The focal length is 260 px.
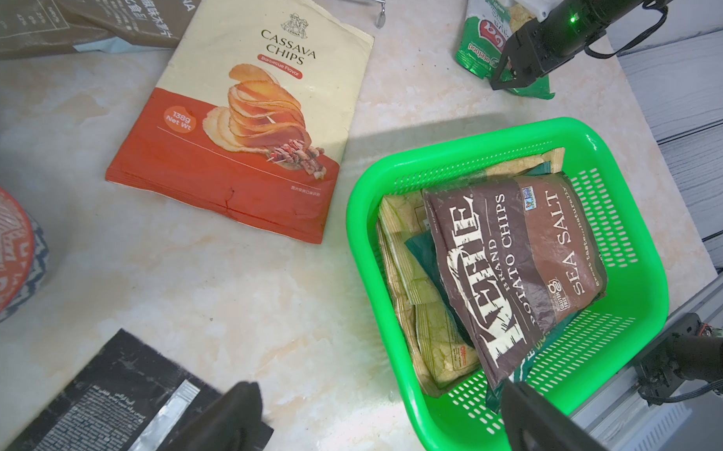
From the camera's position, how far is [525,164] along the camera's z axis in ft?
1.077

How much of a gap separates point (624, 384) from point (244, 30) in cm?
68.0

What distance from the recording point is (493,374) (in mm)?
215

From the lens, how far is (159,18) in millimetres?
289

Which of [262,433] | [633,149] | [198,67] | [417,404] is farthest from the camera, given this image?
[633,149]

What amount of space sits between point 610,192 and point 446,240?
270 mm

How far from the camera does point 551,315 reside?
267mm

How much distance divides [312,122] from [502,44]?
13.42 inches

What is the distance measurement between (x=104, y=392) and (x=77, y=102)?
0.249 metres

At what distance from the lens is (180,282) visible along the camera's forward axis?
0.251m

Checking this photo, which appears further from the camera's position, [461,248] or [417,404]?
[461,248]

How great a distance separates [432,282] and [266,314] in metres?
0.167

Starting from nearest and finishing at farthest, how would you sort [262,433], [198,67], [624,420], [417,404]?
[417,404] < [262,433] < [198,67] < [624,420]

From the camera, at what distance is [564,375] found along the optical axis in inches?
9.77

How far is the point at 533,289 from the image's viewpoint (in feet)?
0.871

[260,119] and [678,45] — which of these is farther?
[678,45]

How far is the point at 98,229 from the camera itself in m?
0.245

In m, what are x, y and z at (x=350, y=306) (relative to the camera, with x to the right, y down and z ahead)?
(-0.012, 0.084, 0.285)

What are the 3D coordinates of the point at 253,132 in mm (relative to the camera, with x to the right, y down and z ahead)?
(-114, -92, 289)

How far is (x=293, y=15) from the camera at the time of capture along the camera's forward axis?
13.22 inches

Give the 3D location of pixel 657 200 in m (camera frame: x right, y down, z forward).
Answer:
(0.585, -0.047, 0.494)

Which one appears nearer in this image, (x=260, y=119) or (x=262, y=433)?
(x=262, y=433)

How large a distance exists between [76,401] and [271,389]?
0.145 metres
